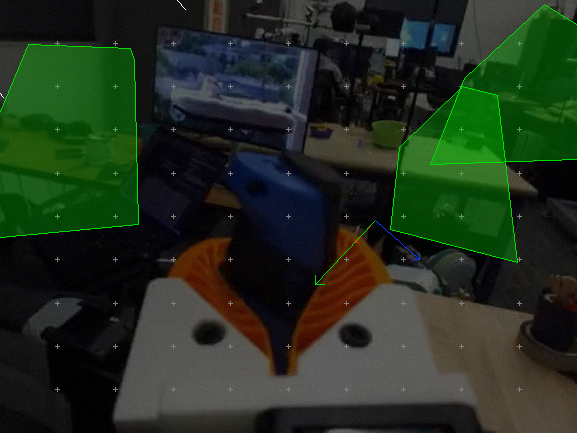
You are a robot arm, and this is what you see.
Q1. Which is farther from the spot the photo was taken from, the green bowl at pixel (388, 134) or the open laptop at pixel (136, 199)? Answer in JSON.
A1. {"value": "green bowl"}

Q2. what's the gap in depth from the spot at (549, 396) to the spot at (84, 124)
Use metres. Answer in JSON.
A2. {"value_m": 1.35}

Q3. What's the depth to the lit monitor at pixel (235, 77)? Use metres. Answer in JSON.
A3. {"value_m": 1.56}

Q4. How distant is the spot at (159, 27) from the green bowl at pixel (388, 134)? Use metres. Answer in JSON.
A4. {"value_m": 1.48}

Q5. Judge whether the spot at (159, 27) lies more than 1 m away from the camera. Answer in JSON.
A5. {"value": true}

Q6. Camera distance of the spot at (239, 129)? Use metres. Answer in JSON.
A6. {"value_m": 1.63}

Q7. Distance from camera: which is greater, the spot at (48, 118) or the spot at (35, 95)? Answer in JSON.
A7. {"value": "spot at (35, 95)"}

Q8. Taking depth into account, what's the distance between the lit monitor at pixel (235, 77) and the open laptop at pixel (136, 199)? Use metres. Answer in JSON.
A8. {"value_m": 0.71}

